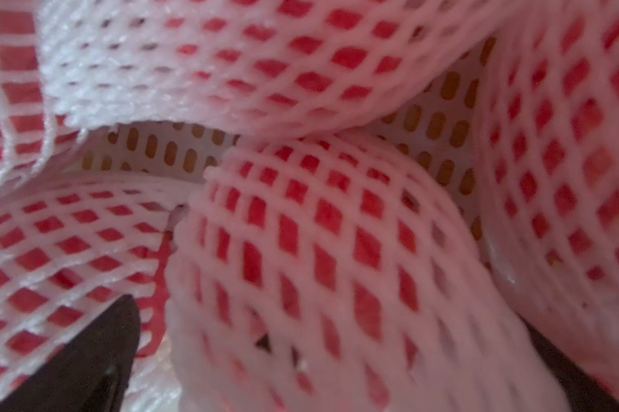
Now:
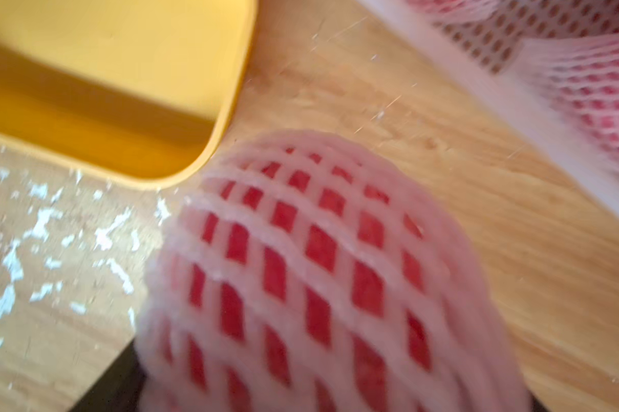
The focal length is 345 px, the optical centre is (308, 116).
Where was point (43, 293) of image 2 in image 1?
out of view
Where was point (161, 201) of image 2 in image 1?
out of view
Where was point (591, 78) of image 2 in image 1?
out of view
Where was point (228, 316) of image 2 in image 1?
moved
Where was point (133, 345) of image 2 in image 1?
moved
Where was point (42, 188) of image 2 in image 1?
out of view
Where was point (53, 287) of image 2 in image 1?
out of view
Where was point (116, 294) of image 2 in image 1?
out of view
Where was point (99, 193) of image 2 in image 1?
out of view
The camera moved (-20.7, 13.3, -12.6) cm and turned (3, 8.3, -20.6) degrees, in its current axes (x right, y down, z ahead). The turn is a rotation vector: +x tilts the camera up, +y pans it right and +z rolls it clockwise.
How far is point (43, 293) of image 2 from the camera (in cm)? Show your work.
Same point in image 1: out of view, so can't triangulate
Depth by eye ≈ 28.9 cm
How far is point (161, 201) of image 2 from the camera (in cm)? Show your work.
Same point in image 1: out of view, so can't triangulate
Depth by eye ≈ 28.6 cm
